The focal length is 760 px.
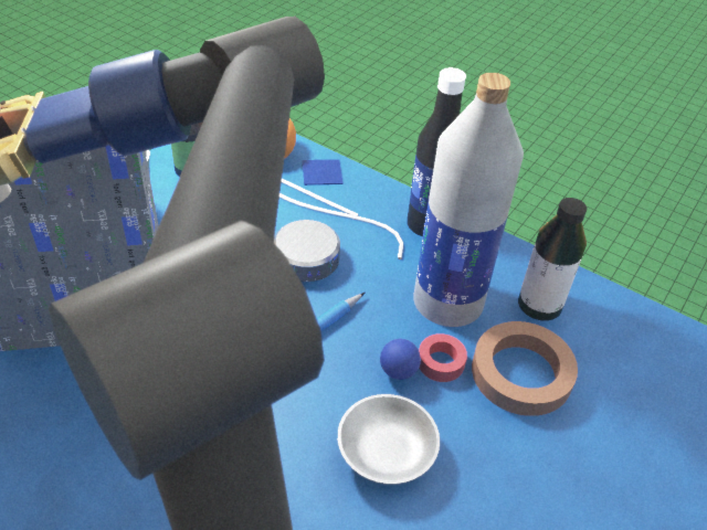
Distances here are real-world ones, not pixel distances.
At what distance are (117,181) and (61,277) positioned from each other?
0.143 metres

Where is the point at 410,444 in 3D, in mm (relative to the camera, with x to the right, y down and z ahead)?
(59, 187, 790)

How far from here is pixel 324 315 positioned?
2.929ft

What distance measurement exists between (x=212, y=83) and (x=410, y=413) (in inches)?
16.23

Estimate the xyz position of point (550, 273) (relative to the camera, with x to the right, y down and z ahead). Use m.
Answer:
(0.227, 0.009, 0.869)

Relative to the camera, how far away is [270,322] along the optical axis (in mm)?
250

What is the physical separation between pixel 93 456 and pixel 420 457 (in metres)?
0.330

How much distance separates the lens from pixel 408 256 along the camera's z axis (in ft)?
3.254

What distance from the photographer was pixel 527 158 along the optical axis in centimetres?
215.8

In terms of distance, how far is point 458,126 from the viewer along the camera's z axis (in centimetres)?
75.0

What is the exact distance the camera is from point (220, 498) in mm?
285

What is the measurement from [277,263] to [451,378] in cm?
62.2

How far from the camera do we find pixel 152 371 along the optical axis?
0.757 feet

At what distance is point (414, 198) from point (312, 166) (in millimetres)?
195

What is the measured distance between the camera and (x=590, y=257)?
1882mm

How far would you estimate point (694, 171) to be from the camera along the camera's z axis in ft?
7.074

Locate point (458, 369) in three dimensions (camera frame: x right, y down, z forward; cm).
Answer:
(11.8, 11.6, 84.5)
